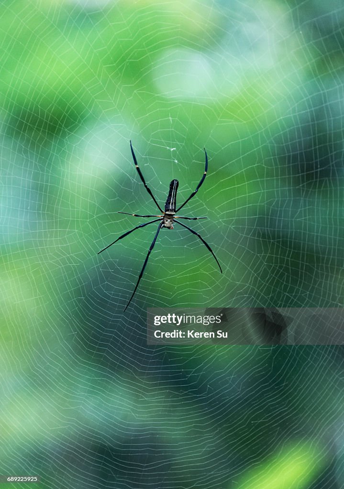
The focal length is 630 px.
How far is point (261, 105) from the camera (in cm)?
48.0
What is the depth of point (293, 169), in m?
0.484
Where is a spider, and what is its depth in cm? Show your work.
Location: (163, 217)
Edges: (124, 311), (205, 148)
Span in pixels = sqrt((205 - 124)^2 + (311 - 148)^2) = 182 px
Actual span: about 13.5 cm
Depth = focal length * actual span / span in pixels = 630 * 13.5 / 182 = 46.7 cm
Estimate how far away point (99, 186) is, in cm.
48.2
